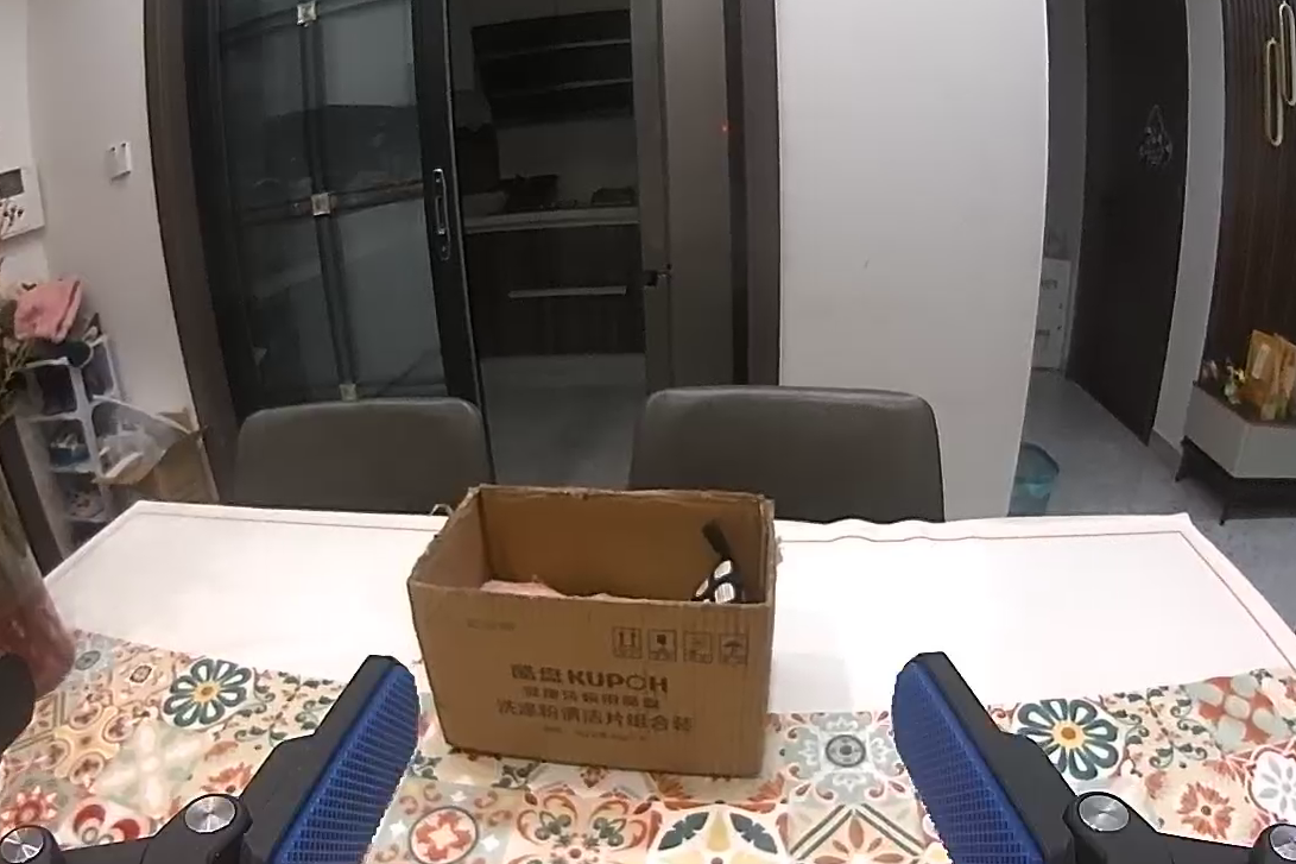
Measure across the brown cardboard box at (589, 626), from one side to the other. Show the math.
True span ≈ 20.2 cm
Edges: (584, 763), (595, 491)
Span in pixels = sqrt((595 - 584)^2 + (763 - 491)^2) = 272 px
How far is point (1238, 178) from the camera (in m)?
1.811
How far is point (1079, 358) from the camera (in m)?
3.235
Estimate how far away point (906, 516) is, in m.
0.832
